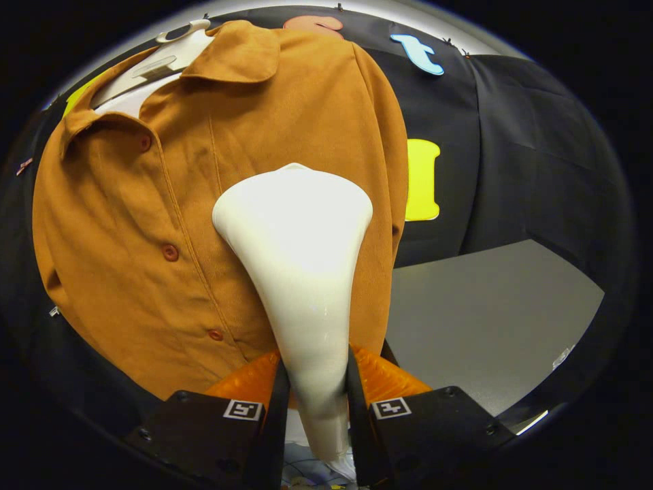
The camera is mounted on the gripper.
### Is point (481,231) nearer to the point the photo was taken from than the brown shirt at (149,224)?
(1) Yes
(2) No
(2)

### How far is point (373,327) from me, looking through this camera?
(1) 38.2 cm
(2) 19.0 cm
(2)

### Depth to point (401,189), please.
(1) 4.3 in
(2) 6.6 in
(2)

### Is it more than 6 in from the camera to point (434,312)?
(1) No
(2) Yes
(2)

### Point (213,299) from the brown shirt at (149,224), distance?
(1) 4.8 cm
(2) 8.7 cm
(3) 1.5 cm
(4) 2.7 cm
(2)

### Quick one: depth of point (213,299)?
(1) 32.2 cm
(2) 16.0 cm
(2)

